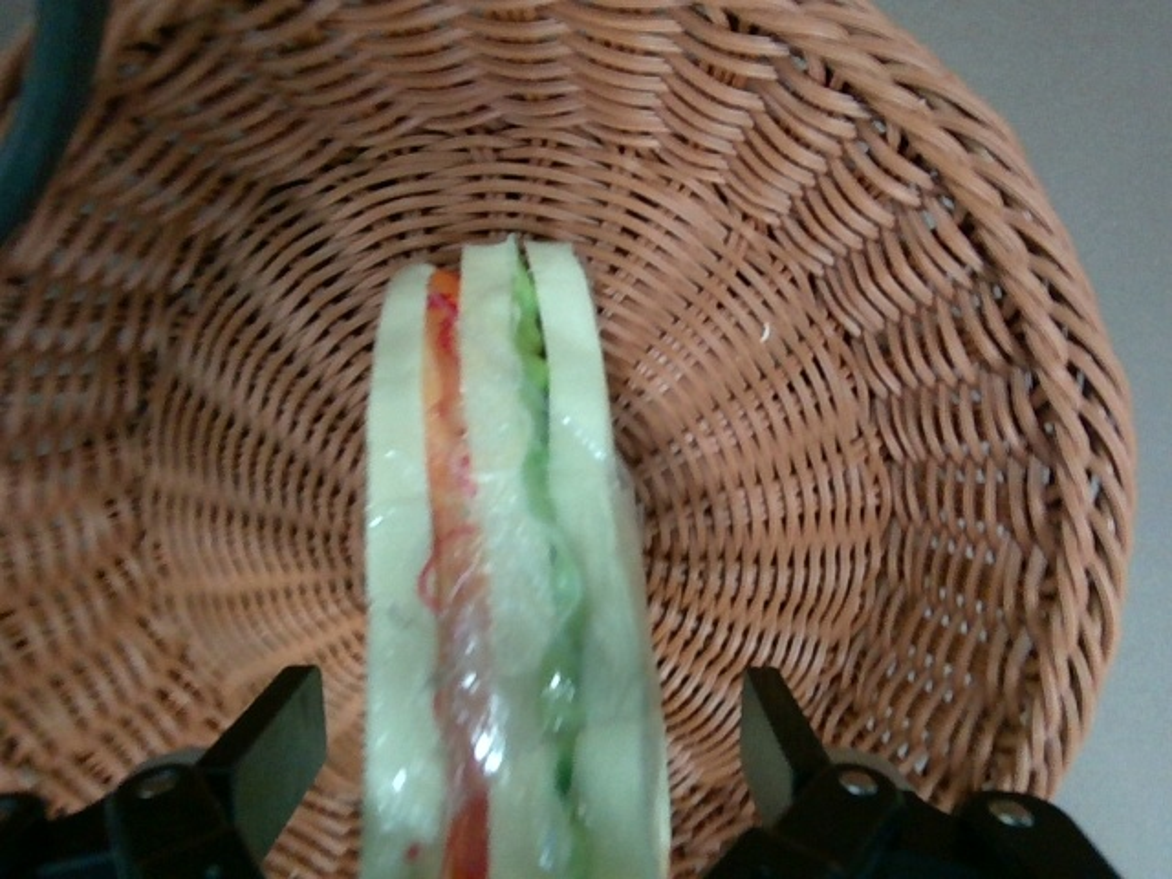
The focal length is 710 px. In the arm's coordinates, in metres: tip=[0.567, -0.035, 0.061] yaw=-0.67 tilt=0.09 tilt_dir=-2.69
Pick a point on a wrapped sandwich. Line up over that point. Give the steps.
Wrapped sandwich: at (504, 586)
Where the gripper would land: (538, 676)
Error right in the image: about -0.003 m
Error up in the image: about 0.035 m
Image right, in the arm's axes = (cos(yaw), sin(yaw)) = (cos(-0.67), sin(-0.67)) = (0.784, -0.621)
Image up, in the arm's axes = (-sin(yaw), cos(yaw)) = (0.621, 0.784)
Move = error right * image right + error up * image up = -0.003 * (0.784, -0.621) + 0.035 * (0.621, 0.784) = (0.019, 0.029) m
New position = tip + move = (0.567, -0.035) + (0.019, 0.029) = (0.586, -0.006) m
Length of the move = sqrt(0.019^2 + 0.029^2) = 0.035 m
Lined up already (within 0.02 m)? 0.035 >= 0.02, so no
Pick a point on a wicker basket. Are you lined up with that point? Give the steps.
Wicker basket: at (879, 365)
Where the gripper would land: (538, 676)
Error right in the image: about 0.085 m
Error up in the image: about 0.066 m
Image right, in the arm's axes = (cos(yaw), sin(yaw)) = (cos(-0.67), sin(-0.67)) = (0.784, -0.621)
Image up, in the arm's axes = (-sin(yaw), cos(yaw)) = (0.621, 0.784)
Move = error right * image right + error up * image up = 0.085 * (0.784, -0.621) + 0.066 * (0.621, 0.784) = (0.108, -0.001) m
New position = tip + move = (0.567, -0.035) + (0.108, -0.001) = (0.675, -0.036) m
Length of the move = sqrt(0.108^2 + (-0.001)^2) = 0.108 m
Lined up (within 0.02 m)? 0.108 >= 0.02, so no
